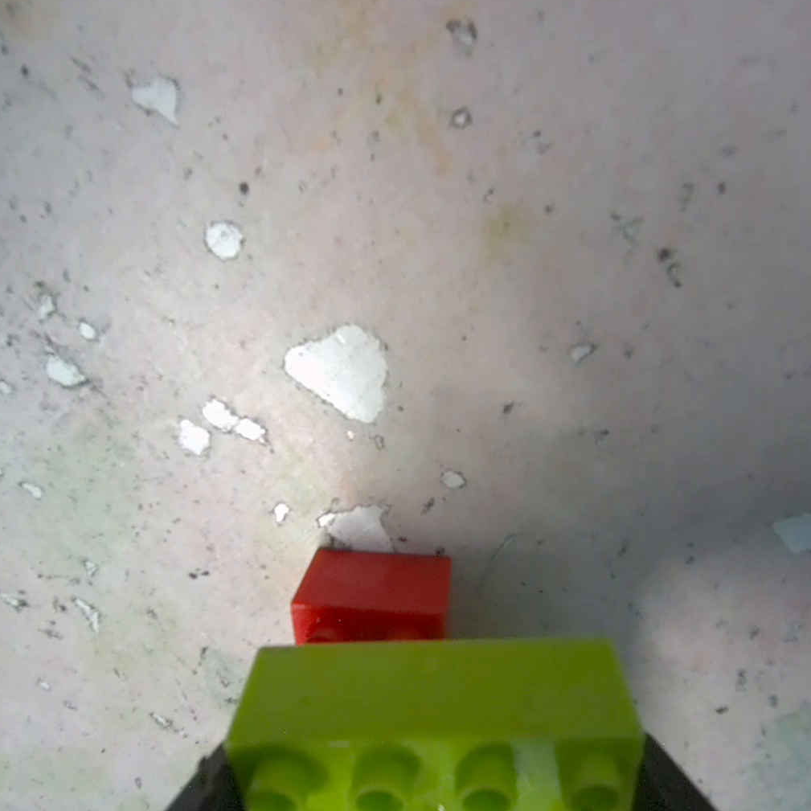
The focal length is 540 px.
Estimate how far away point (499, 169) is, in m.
0.095
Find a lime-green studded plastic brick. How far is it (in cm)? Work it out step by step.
Location: (438, 765)
Opposite edges: (237, 777), (636, 777)
Span in the image = 636 − 237 = 399 px
Real span ≈ 6.1 cm
Depth = focal length × real span ÷ span in the image = 540 × 6.1 ÷ 399 = 8.3 cm
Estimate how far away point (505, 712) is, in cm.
8.3
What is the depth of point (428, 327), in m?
0.107
